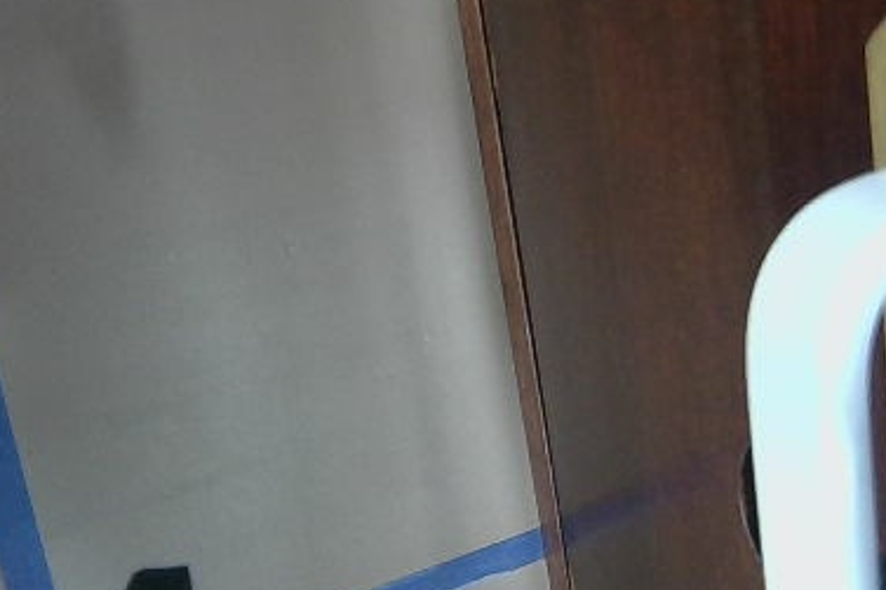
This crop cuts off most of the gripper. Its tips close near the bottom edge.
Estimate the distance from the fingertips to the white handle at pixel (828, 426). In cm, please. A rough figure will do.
6 centimetres.
